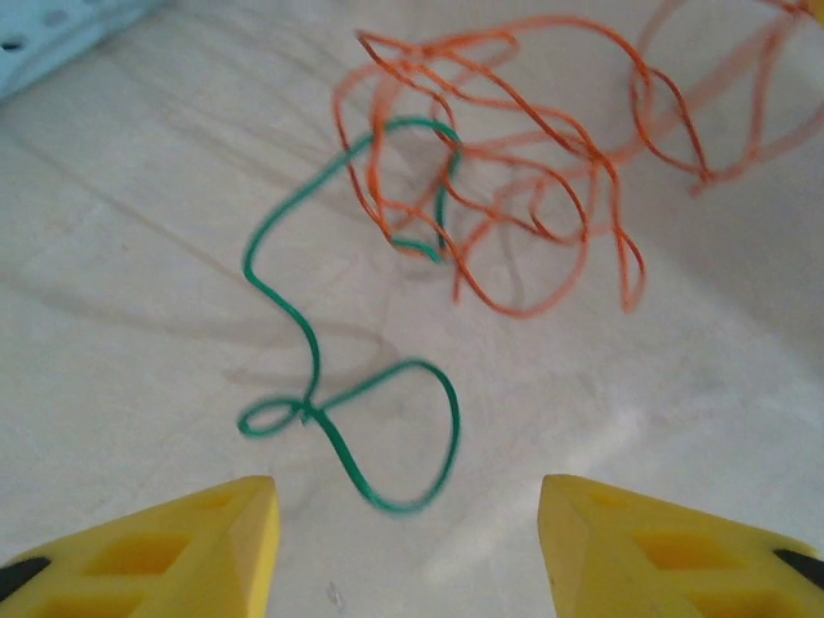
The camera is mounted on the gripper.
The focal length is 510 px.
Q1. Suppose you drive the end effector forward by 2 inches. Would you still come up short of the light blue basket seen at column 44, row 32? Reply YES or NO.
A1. YES.

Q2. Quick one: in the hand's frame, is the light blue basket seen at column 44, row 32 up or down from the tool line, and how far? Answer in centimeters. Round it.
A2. Up: 8 centimeters.

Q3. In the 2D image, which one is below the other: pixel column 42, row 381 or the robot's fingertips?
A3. The robot's fingertips.

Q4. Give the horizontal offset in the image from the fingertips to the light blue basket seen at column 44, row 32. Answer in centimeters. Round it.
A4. Left: 12 centimeters.

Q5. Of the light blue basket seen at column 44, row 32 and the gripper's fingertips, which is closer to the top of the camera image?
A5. The light blue basket seen at column 44, row 32.

